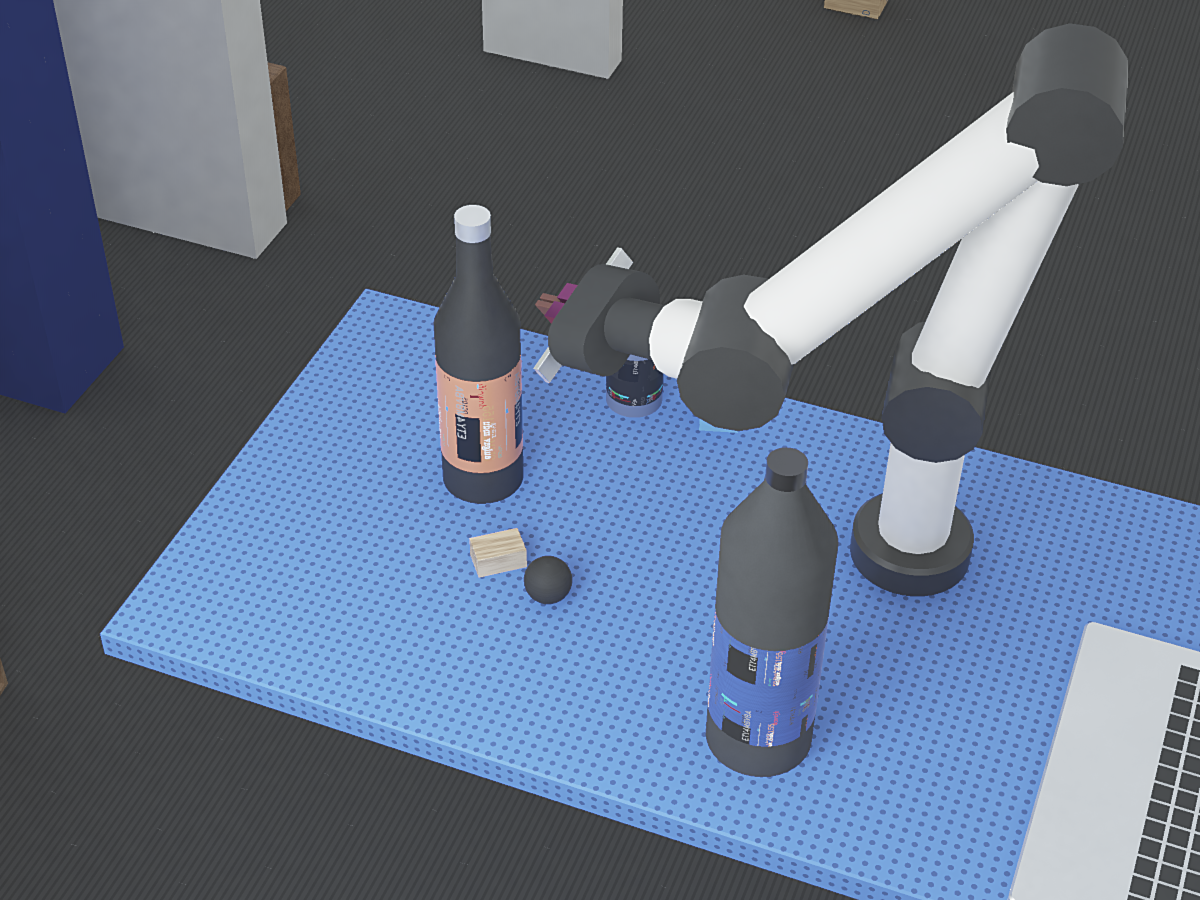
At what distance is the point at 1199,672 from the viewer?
1648mm

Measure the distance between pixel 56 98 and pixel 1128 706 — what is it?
199.1 centimetres

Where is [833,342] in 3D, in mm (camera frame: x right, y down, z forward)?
(406, -187, 3385)

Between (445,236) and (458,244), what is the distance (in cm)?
197.8

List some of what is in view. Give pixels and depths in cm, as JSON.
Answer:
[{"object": "bottle", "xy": [770, 622], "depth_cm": 145.1}, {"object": "ball", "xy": [548, 579], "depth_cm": 168.4}]

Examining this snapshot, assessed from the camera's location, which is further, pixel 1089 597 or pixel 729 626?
pixel 1089 597

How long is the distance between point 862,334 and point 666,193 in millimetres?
530

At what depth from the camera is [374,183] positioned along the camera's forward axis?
3714 mm

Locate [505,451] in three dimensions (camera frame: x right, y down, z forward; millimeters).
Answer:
(-86, 1, 1769)

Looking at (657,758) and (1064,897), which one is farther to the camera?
(657,758)

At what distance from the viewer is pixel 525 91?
3.952m

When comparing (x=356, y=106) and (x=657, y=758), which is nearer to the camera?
(x=657, y=758)

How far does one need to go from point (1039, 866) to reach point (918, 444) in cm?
35.1

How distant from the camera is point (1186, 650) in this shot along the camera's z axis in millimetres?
1667

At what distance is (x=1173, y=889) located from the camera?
4.885 feet

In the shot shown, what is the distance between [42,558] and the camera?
2.988m

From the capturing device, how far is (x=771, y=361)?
1439mm

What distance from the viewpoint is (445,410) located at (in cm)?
174.3
